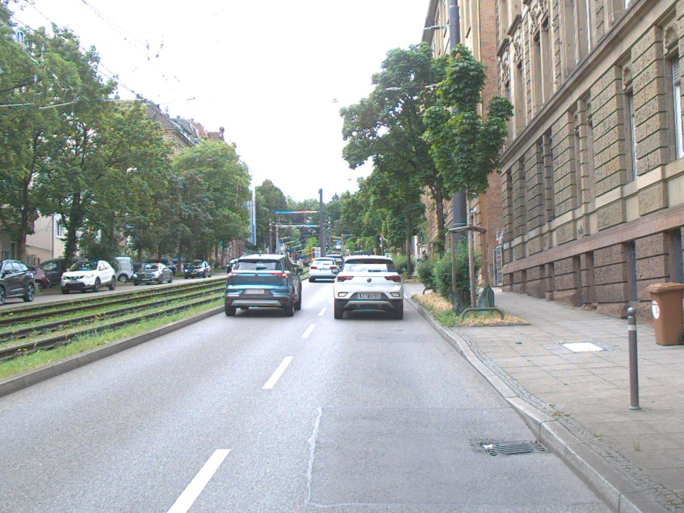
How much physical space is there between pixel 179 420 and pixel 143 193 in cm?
5163

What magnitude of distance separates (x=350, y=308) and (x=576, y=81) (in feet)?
25.0

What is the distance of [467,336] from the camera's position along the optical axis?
14.0 meters

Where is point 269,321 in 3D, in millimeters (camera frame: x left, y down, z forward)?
(1721, 1480, 19126)

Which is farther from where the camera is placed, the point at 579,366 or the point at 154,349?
the point at 154,349

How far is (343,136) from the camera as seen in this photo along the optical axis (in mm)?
26681

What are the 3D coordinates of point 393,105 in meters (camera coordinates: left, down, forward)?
(-1.63, -4.56, 25.08)

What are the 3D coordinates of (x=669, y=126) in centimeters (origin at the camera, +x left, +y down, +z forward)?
(-587, -222, 1401)

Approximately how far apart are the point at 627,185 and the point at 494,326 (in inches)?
157

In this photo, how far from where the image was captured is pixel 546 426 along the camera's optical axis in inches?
279

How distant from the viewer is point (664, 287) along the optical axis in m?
12.0

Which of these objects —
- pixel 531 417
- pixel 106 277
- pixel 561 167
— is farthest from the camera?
pixel 106 277

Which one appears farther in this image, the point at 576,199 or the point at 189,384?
the point at 576,199

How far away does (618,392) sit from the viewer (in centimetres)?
846

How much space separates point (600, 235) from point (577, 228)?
2290 mm

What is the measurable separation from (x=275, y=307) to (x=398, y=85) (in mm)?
8975

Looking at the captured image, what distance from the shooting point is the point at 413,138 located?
26111 millimetres

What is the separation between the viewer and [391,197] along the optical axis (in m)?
43.2

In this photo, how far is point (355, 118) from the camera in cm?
2686

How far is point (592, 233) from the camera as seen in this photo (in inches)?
742

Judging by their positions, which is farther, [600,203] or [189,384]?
[600,203]

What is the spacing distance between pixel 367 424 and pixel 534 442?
5.12 ft

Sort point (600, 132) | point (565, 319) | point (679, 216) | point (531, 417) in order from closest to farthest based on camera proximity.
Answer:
point (531, 417) → point (679, 216) → point (565, 319) → point (600, 132)
